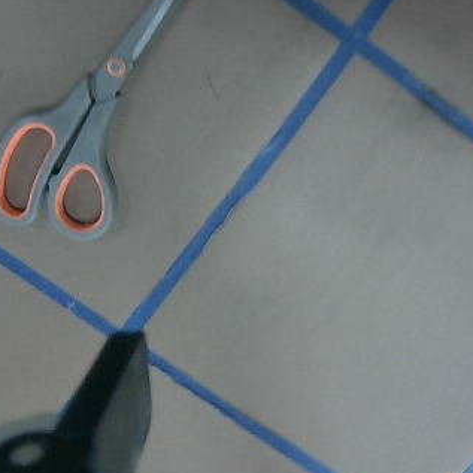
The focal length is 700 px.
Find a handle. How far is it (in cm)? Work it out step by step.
Location: (84, 166)
Edges: (81, 239), (84, 123)
Apparent span = √((84 - 81)² + (239 - 123)²) = 116 px
Real span ≈ 7.2 cm
Distance = focal length · real span / apparent span = 700 · 7.2 / 116 = 43.4 cm
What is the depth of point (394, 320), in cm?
43.3
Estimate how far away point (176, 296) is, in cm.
43.7
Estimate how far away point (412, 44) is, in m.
0.394
